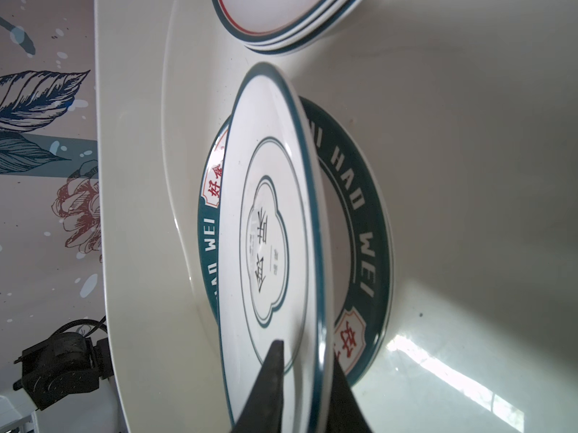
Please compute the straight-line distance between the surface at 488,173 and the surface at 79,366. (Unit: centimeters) 53.1 centimeters
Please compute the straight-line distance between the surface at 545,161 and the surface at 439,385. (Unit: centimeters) 9.8 centimeters
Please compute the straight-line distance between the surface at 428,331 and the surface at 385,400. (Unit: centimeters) 4.8 centimeters
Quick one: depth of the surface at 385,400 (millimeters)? 131 millimeters
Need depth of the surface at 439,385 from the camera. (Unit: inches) 4.3 inches
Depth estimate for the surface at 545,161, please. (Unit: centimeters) 7.8 centimeters
